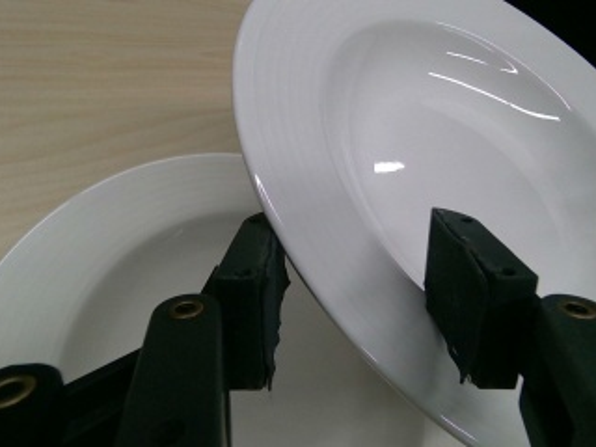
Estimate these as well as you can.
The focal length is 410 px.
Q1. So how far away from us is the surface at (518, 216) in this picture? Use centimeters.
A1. 16.9 cm

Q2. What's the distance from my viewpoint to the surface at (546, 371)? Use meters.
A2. 0.062 m

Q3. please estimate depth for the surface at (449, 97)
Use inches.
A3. 7.0 in

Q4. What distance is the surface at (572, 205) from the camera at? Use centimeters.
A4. 17.7 cm

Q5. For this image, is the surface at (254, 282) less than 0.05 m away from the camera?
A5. no

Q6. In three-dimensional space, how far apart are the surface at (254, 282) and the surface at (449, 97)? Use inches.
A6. 5.7 in

